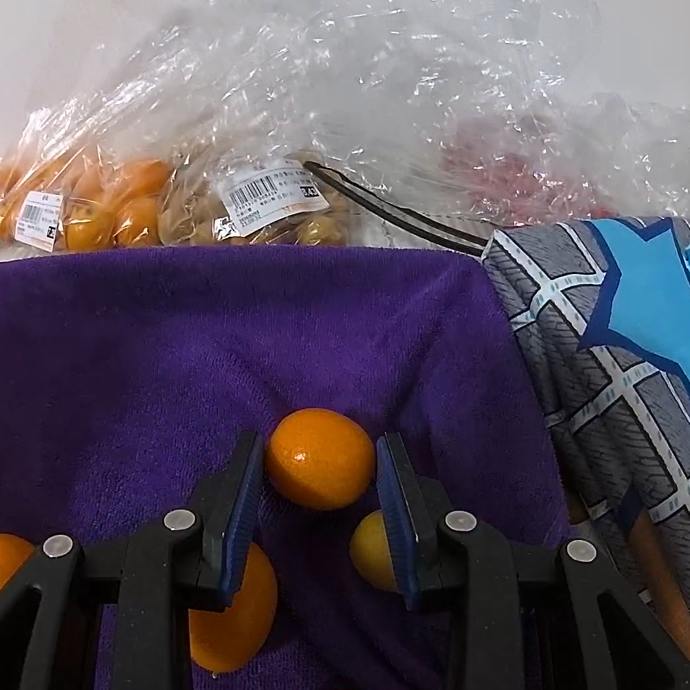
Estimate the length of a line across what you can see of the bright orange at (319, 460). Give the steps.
Actual size ≈ 2.9 cm
Edge pixels: (303, 506), (337, 413)
Size in the image = sqrt((337 - 303)^2 + (506 - 413)^2) = 99 px
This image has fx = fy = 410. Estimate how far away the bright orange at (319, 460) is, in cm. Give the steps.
Depth = focal length * actual size / size in the image = 410 * 2.9 / 99 = 12.0 cm
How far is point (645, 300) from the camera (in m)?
0.139
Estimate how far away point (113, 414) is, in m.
0.150
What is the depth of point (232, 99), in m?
0.222
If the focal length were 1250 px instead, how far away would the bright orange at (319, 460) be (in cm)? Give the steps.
Depth = focal length * actual size / size in the image = 1250 * 2.9 / 99 = 36.6 cm
